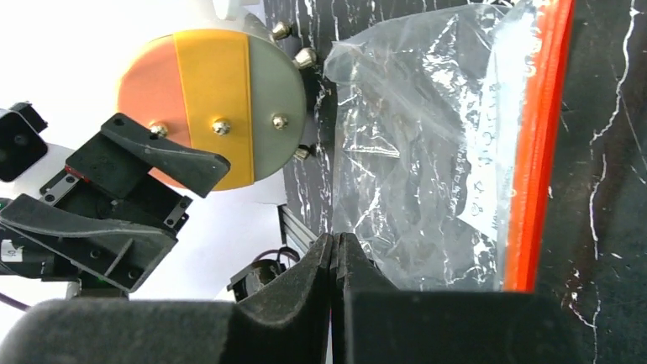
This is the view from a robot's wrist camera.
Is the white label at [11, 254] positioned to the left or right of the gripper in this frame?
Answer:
Going by the photo, left.
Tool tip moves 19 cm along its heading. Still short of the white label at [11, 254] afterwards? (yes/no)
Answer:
No
